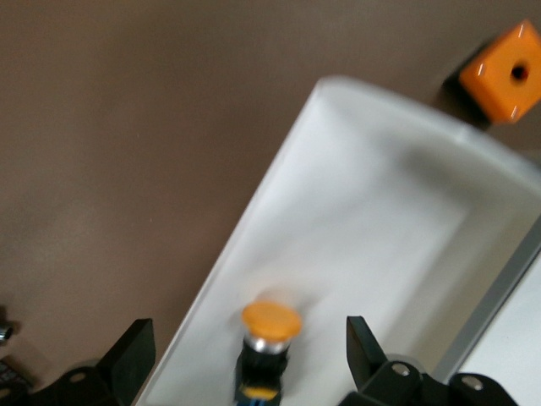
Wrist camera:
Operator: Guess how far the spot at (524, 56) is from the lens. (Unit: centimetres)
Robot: 36.0
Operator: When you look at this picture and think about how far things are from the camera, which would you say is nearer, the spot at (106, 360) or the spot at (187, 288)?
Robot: spot at (106, 360)
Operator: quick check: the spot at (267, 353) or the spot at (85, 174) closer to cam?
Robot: spot at (267, 353)
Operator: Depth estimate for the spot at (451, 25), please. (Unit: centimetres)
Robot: 40.9
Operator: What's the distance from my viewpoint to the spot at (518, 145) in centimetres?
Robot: 43.8
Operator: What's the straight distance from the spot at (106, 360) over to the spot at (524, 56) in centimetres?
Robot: 47.2
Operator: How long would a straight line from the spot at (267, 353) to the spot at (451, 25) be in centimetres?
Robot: 44.8
